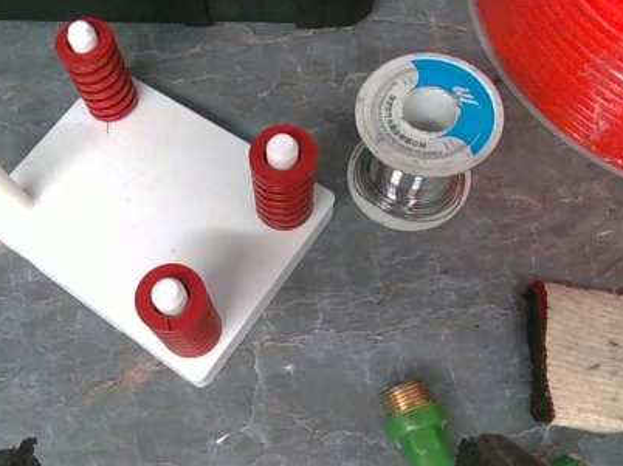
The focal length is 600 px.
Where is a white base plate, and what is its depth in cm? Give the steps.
Pixel: (146, 191)
Opposite edges: (88, 305), (219, 127)
Apparent size = √((219 − 88)² + (305 − 127)²) = 221 px
Actual size ≈ 12.0 cm
Depth = focal length × actual size / apparent size = 600 × 12.0 / 221 = 32.6 cm
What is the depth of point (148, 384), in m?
0.302
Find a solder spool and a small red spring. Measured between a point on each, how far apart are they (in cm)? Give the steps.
Solder spool: pixel (428, 110), depth ≈ 27.2 cm
Small red spring: pixel (284, 191), depth ≈ 26.7 cm
Difference across the image ≈ 7.6 cm
Depth difference = 27.2 − 26.7 = 0.5 cm
Straight-line distance = √(difference across the image² + depth difference²) = √(7.6² + 0.5²) = 7.6 cm
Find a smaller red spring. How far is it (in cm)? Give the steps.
Pixel: (98, 71)
Opposite edges: (74, 81), (122, 58)
Apparent size = √((122 − 74)² + (81 − 58)²) = 53 px
Actual size ≈ 2.7 cm
Depth = focal length × actual size / apparent size = 600 × 2.7 / 53 = 30.6 cm
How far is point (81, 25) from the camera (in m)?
0.291
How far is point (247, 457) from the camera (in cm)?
28.5
